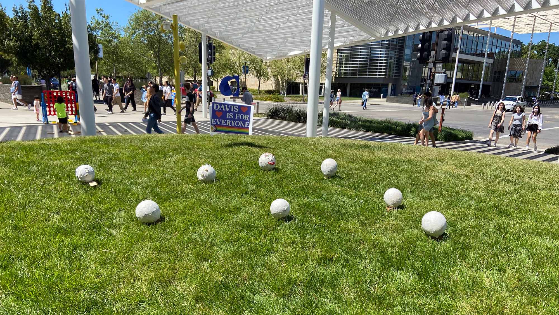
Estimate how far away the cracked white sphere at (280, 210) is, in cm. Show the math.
Edge pixels: (269, 208), (290, 208)
Physical size ≈ 25.5 cm
Size in the image = 290 - 269 = 21 px
Focal length ≈ 330 px
Distance = focal length × physical size / size in the image = 330 × 25.5 / 21 = 400.7 cm
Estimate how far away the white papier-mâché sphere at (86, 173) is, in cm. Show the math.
Edge pixels: (75, 173), (95, 173)
Physical size ≈ 29.4 cm
Size in the image = 95 - 75 = 20 px
Distance = focal length × physical size / size in the image = 330 × 29.4 / 20 = 485.1 cm
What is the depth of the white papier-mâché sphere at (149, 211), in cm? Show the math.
Edge pixels: (135, 211), (160, 211)
Physical size ≈ 30.2 cm
Size in the image = 160 - 135 = 25 px
Distance = focal length × physical size / size in the image = 330 × 30.2 / 25 = 398.6 cm
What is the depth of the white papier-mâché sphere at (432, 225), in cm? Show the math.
Edge pixels: (434, 211), (434, 237)
Physical size ≈ 29.4 cm
Size in the image = 237 - 211 = 26 px
Distance = focal length × physical size / size in the image = 330 × 29.4 / 26 = 373.2 cm
